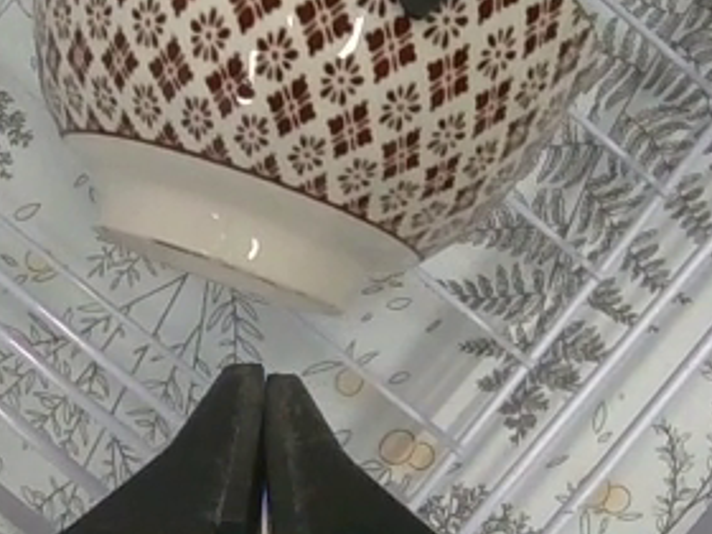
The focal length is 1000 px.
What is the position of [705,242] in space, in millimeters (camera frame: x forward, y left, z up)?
(301, -102, 7)

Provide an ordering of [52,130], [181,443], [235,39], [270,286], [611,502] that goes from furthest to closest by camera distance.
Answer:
1. [611,502]
2. [52,130]
3. [270,286]
4. [235,39]
5. [181,443]

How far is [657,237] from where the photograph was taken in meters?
0.300

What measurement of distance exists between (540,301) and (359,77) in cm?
15.7

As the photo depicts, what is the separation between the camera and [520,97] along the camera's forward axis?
172 mm

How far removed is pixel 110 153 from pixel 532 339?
0.162 meters

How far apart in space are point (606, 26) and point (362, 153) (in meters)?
0.160

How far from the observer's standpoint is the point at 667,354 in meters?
0.302

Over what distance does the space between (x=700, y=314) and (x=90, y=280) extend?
17.9 cm

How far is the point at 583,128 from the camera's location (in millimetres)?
296

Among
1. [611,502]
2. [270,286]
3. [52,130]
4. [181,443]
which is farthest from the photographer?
[611,502]

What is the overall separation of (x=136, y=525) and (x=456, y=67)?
0.327ft

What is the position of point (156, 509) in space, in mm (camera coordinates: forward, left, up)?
(89, 18, -22)

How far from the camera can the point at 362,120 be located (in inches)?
6.25

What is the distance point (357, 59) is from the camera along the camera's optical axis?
15.4cm

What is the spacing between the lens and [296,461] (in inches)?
4.04

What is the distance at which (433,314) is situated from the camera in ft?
0.967

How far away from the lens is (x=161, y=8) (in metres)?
0.155

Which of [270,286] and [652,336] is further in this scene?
[652,336]

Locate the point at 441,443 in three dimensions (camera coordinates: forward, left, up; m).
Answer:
(0.297, -0.025, -0.052)

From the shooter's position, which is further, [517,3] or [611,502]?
[611,502]

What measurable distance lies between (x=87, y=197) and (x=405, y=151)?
146 millimetres

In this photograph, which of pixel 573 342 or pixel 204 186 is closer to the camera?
pixel 204 186
